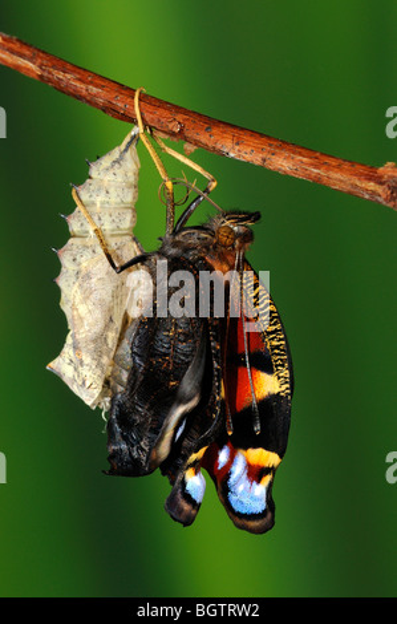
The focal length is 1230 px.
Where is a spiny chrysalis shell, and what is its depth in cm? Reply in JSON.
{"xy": [98, 278], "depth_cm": 10.8}
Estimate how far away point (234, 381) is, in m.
0.105
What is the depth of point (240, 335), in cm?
10.4
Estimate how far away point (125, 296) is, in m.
0.111
